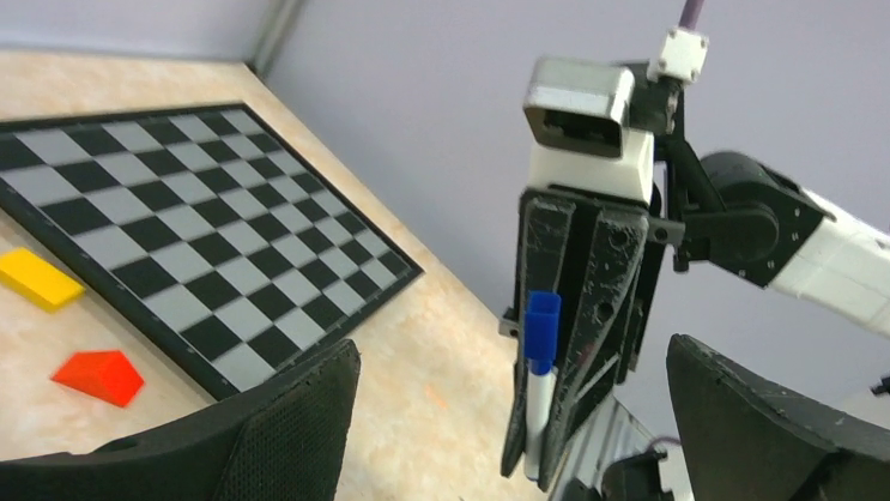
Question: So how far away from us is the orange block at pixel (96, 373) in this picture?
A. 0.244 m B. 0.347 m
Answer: B. 0.347 m

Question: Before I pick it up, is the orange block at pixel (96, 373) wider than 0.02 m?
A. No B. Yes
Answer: B. Yes

